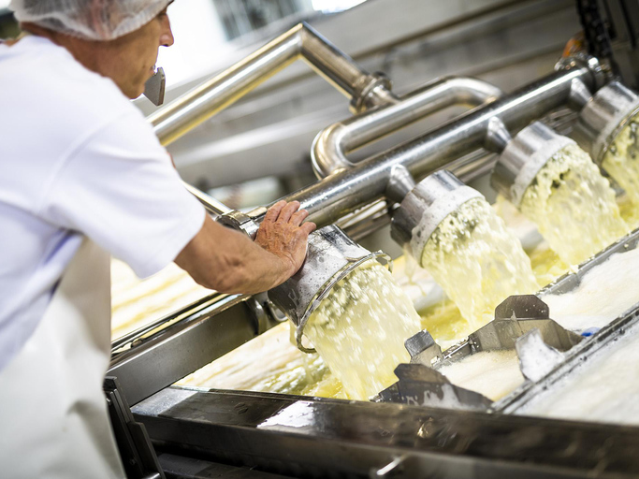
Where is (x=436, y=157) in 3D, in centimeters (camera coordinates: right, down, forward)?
(30, -21, 167)

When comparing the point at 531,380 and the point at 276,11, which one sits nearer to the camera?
the point at 531,380

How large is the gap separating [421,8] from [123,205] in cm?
333

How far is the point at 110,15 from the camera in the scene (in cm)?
90

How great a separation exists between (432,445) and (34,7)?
2.57 ft

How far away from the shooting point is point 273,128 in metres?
5.04

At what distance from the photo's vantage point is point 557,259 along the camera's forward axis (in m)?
1.76

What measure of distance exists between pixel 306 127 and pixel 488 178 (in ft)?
9.09

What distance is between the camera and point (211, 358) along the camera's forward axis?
57.0 inches

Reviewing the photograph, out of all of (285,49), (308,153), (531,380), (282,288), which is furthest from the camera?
(308,153)

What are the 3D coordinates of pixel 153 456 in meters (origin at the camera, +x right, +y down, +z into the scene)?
(-0.27, 0.36, 1.08)

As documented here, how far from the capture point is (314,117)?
4682mm

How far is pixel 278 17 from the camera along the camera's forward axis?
491 cm

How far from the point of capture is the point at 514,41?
3527mm

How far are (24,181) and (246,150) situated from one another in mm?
4454

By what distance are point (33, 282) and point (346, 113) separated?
3741mm

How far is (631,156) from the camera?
71.1 inches

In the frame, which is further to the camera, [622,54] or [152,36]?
[622,54]

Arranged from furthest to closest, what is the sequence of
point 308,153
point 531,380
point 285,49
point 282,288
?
point 308,153 → point 285,49 → point 282,288 → point 531,380

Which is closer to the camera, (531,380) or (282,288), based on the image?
(531,380)

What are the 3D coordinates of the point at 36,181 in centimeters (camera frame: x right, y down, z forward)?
(-35, -7, 82)

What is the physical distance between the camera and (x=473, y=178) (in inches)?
79.2

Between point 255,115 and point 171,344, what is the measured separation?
157 inches
